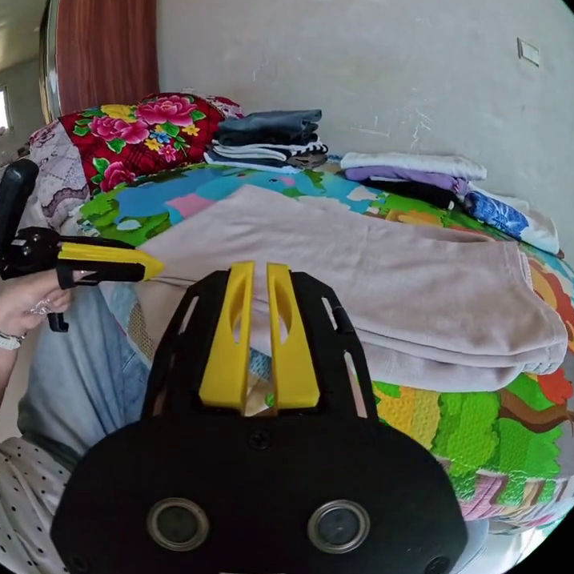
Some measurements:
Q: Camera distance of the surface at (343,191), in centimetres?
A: About 60.4cm.
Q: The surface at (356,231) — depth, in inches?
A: The surface at (356,231) sits about 14.2in away.
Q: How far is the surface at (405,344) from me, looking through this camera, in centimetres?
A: That's 19.2cm.
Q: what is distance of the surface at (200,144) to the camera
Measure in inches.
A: Looks like 30.6in.
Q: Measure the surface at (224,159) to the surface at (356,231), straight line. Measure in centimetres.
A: Close to 68.2cm.
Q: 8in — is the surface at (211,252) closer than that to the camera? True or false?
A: False.
